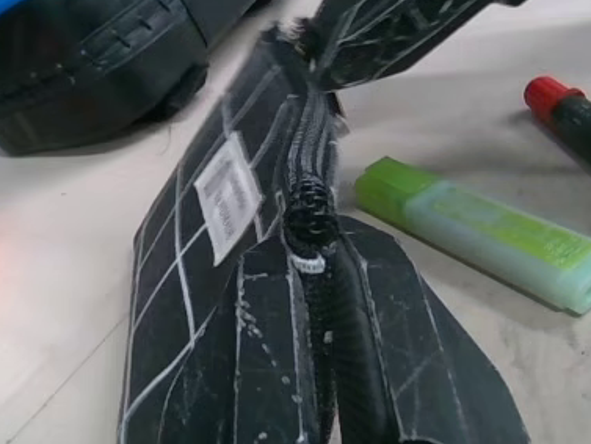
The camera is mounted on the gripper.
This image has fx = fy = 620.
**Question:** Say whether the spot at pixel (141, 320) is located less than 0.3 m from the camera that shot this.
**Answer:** Yes

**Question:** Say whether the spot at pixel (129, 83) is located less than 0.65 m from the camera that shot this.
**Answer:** Yes

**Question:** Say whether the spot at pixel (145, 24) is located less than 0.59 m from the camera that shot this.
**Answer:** Yes

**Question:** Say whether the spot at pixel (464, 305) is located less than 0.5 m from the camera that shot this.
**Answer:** Yes

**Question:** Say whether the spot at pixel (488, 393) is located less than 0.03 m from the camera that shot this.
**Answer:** No

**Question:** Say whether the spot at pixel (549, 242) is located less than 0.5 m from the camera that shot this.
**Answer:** Yes

